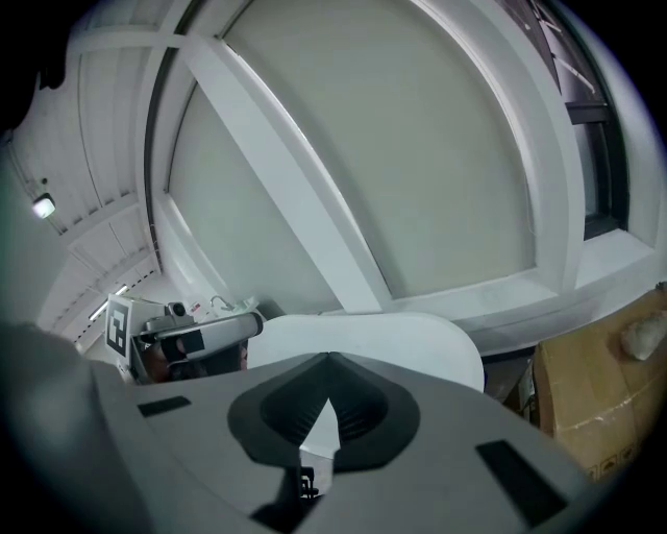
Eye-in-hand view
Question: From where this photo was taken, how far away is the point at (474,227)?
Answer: 513 millimetres

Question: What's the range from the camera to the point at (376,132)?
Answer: 482 millimetres

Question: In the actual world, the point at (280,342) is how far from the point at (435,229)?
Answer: 1194 millimetres

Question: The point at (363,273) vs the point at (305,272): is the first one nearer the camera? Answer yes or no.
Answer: yes

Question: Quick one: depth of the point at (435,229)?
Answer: 599 millimetres

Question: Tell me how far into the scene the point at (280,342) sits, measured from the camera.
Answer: 1094 millimetres

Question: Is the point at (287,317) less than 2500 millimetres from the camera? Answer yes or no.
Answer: yes

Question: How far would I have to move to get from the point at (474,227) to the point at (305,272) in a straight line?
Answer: 938 millimetres

